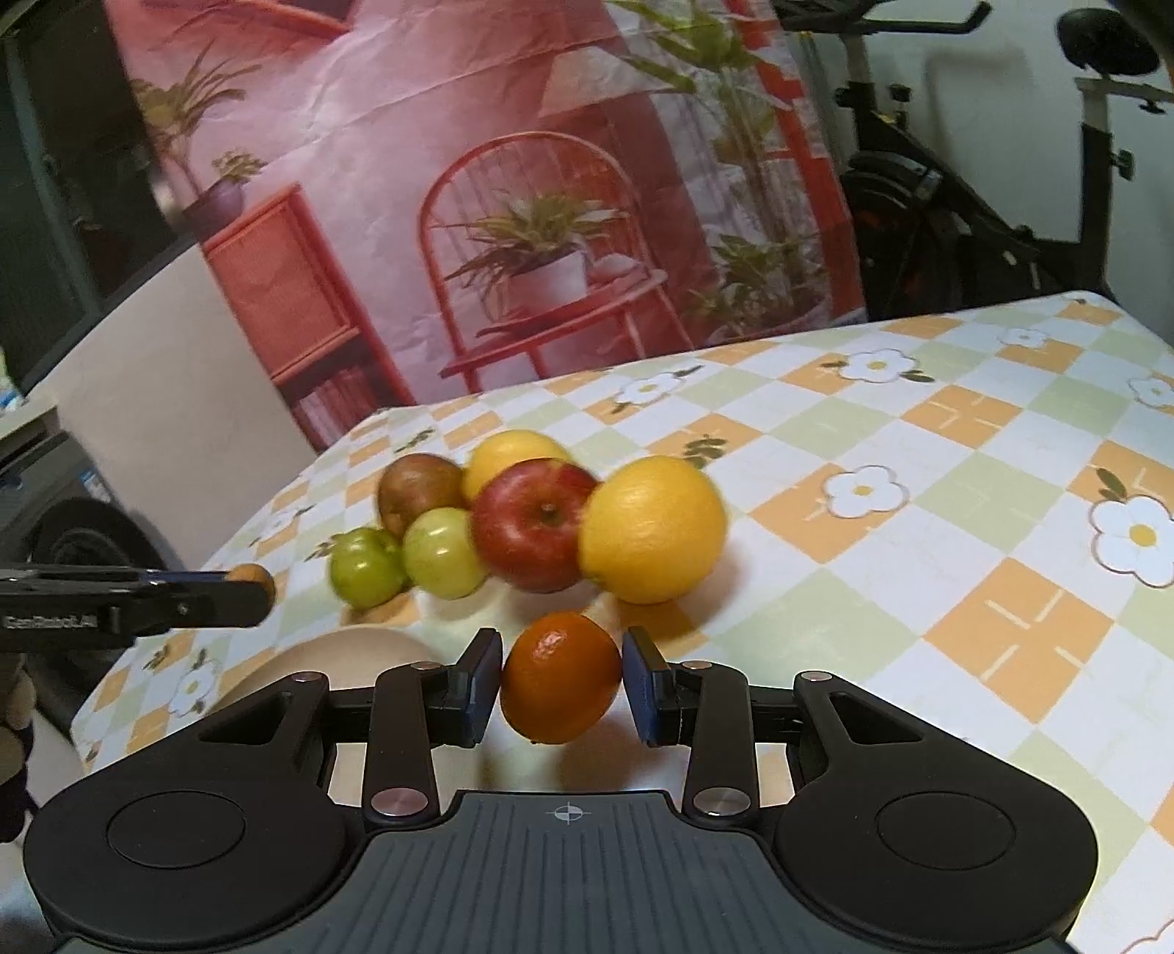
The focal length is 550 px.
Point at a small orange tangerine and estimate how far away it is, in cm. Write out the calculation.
Position in the image: (562, 676)
Opposite edges: (523, 736), (594, 622)
Span in pixels = √((594 − 523)² + (736 − 622)²) = 134 px
Physical span ≈ 3.5 cm
Distance from the camera = focal length × physical span ÷ span in pixels = 550 × 3.5 ÷ 134 = 14.4 cm
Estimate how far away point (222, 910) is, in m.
0.034
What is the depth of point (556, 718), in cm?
13.1
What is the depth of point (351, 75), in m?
0.658
